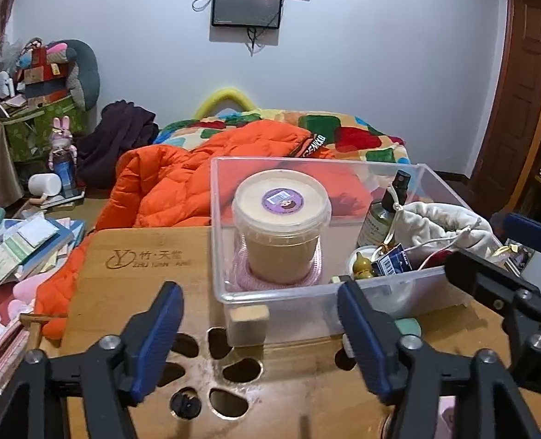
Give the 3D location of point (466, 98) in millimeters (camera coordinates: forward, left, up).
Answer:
(1775, -1636, 985)

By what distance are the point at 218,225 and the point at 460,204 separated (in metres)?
0.247

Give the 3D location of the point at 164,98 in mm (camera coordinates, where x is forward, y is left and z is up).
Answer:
(1589, 665, 764)

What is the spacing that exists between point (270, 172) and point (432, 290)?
16.3 cm

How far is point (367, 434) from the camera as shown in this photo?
14.5cm

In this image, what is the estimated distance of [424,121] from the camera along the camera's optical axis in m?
1.892

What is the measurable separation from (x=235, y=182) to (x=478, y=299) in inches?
9.19

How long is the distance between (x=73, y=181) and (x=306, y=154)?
0.879 metres

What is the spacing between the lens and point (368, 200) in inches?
12.66

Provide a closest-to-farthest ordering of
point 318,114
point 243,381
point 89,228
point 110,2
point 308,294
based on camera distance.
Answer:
point 308,294 → point 243,381 → point 89,228 → point 318,114 → point 110,2

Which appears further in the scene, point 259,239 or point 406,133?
point 406,133

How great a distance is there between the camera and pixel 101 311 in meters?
0.197

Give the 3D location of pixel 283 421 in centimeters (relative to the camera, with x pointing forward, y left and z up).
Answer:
(15.3, -1.0, -13.4)

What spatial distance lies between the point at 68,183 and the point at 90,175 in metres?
0.137

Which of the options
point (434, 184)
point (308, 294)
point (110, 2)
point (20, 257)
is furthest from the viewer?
point (110, 2)

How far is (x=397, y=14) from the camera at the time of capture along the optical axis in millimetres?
1388

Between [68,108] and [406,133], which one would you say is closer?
[68,108]

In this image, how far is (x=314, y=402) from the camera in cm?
16.5

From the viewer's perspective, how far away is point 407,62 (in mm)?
1600

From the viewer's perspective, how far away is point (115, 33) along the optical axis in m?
1.271

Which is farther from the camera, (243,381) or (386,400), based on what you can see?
(243,381)

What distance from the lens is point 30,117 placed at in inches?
41.69

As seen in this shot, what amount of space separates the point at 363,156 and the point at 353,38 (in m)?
1.205
